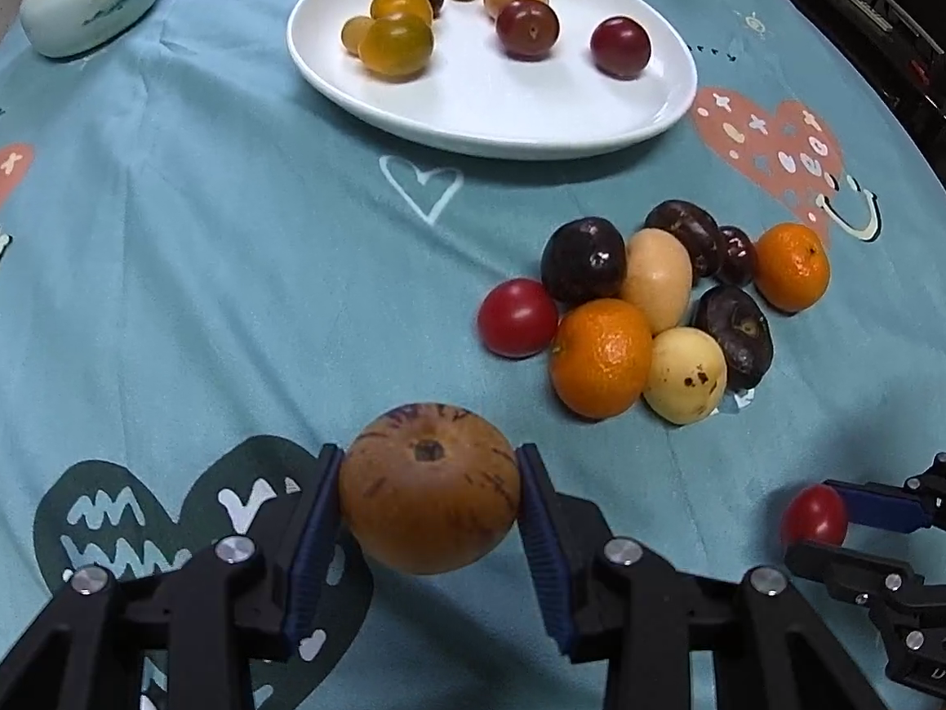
Turned upside down by a half turn, would the image show the tan round fruit at (687, 371) in its left half?
yes
From the point of view of a person staring straight into this camera, is the blue cloth at (224, 260) toward their left or right?
right
